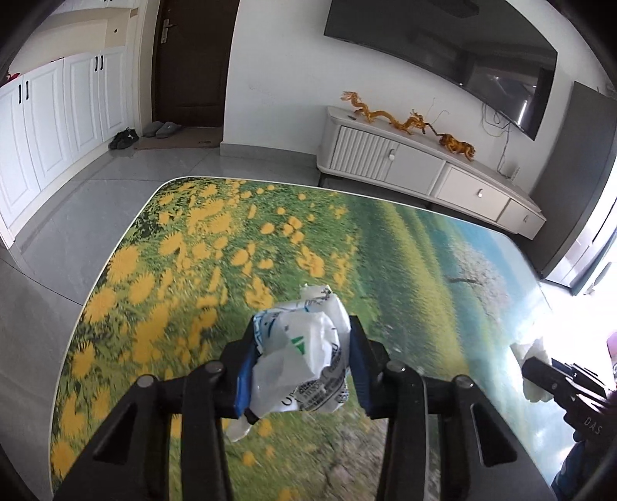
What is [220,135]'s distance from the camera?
1.582 metres

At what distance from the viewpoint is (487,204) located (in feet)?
3.714

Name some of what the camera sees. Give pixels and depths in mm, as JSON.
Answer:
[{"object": "crumpled printed wrapper", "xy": [299, 362], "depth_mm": 80}, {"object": "table", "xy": [162, 269], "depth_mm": 164}]

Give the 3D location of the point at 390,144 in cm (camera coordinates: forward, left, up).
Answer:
(96.7, -40.0, 54.3)

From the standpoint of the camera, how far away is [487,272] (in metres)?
0.236

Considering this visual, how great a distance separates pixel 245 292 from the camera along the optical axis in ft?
0.545

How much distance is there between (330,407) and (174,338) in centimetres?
10.5

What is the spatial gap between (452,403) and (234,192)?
0.856ft

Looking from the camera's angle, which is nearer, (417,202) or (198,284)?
(198,284)

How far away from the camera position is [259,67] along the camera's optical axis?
0.945m

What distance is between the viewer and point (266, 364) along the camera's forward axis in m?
0.085

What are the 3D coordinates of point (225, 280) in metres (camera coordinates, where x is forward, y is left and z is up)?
(0.170, 0.060, -0.015)

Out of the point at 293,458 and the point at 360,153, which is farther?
the point at 360,153

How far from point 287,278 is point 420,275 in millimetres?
127

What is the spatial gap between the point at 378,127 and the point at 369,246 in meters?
0.962

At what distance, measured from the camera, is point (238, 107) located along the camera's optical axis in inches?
44.40

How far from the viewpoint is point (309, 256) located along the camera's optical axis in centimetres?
20.1
